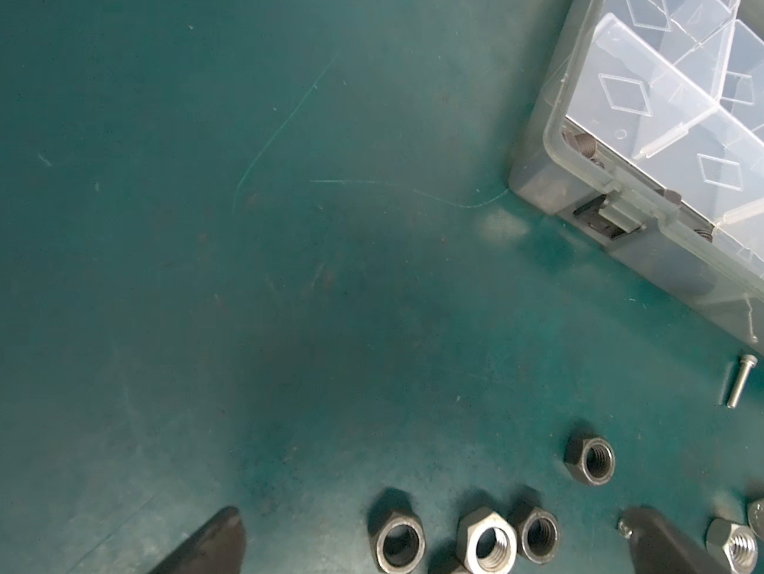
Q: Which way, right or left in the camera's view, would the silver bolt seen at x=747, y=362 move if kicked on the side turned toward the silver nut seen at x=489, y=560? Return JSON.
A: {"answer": "right"}
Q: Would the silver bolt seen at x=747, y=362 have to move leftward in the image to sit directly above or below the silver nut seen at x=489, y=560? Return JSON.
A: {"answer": "yes"}
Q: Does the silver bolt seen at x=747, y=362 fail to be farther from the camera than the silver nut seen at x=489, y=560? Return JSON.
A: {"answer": "no"}
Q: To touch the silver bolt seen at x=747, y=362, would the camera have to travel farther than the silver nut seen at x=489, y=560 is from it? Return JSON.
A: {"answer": "yes"}
